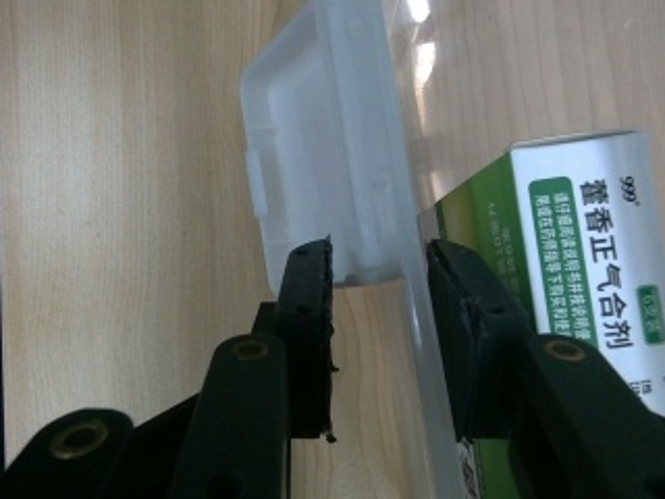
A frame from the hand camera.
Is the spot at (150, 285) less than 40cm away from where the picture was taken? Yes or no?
yes
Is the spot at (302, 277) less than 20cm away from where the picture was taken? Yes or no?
yes
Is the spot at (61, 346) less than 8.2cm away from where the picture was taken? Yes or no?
no
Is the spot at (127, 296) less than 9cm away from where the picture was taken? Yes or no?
no
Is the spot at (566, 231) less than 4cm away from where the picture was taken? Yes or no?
no
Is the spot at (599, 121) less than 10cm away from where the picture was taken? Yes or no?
no
